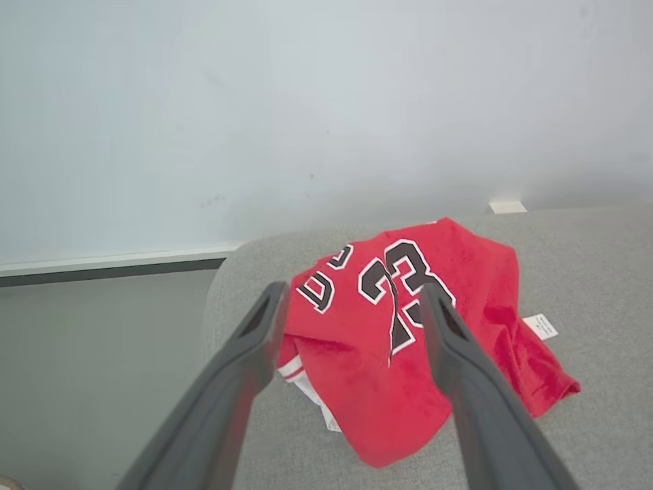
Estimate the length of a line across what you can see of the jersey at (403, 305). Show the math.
Actual size ≈ 14.6 cm
Edges: (380, 234), (443, 422)
Size in the image = sqrt((443 - 380)^2 + (422 - 234)^2) = 198 px
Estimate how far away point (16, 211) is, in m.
0.561
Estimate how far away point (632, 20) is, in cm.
46.9
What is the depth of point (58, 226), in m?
0.606
